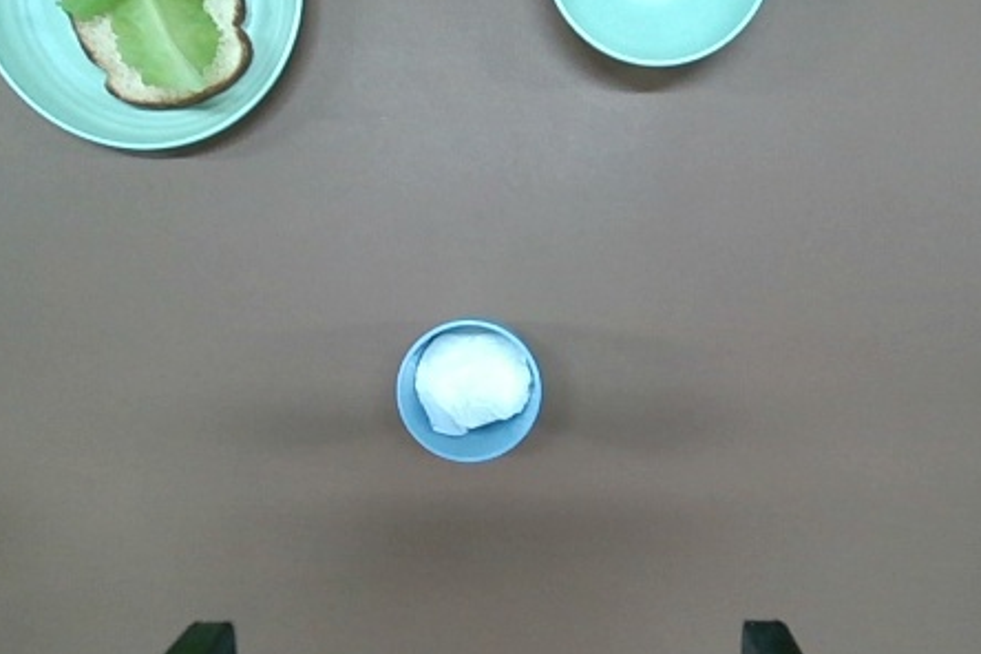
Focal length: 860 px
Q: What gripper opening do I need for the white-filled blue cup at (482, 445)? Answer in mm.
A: Somewhere near 88mm.
